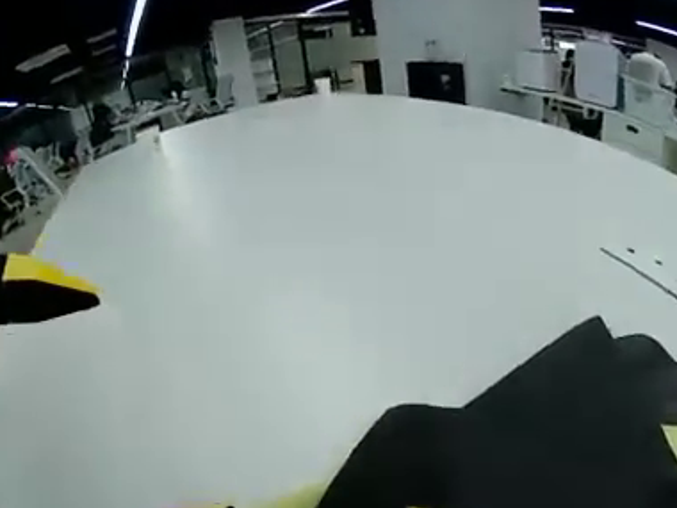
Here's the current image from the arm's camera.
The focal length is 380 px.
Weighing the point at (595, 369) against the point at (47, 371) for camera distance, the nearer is the point at (595, 369).
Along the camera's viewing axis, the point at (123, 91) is 492.9 centimeters out.
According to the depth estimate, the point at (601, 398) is 15.6 centimeters from the camera.
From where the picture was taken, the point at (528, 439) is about 14.2 centimeters away.
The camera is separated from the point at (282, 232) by 36.7 centimeters.
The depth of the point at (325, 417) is 17.5 centimeters.
